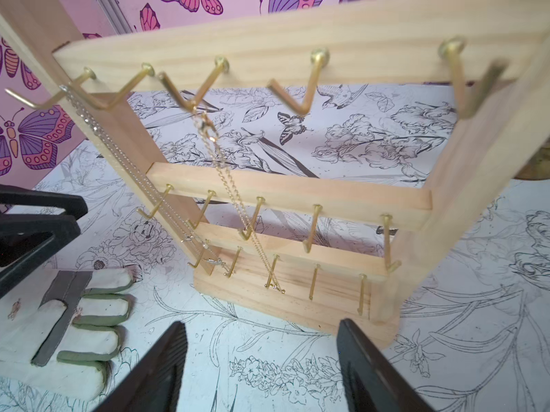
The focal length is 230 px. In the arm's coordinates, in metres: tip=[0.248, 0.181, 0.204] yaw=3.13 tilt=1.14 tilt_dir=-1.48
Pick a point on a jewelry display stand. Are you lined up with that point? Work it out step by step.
Jewelry display stand: at (519, 46)
Going straight down, the gripper lands at: (303, 372)
Gap right in the image ≈ 0.091 m
Gap up in the image ≈ 0.057 m
Image right, in the arm's axes = (cos(yaw), sin(yaw)) = (cos(3.13), sin(3.13)) = (-1.000, 0.012)
Image up, in the arm's axes = (-sin(yaw), cos(yaw)) = (-0.012, -1.000)
Move = gap right × image right + gap up × image up = 0.091 × (-1.000, 0.012) + 0.057 × (-0.012, -1.000) = (-0.092, -0.056) m
Target = tip + move = (0.248, 0.181) + (-0.092, -0.056) = (0.156, 0.125) m
Length of the move = √((-0.092)² + (-0.056)²) = 0.108 m
Lined up (within 0.02 m)? 0.108 ≥ 0.02, so no
